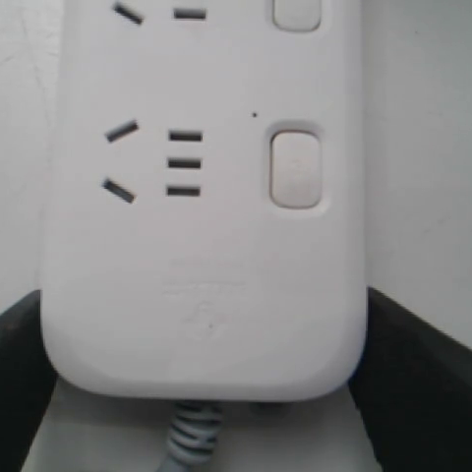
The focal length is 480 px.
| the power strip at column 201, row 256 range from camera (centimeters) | 10.2 |
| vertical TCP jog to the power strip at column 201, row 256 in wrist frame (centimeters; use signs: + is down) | -2.8 |
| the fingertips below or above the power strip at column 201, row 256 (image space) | below |
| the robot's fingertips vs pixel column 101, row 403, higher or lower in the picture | higher |
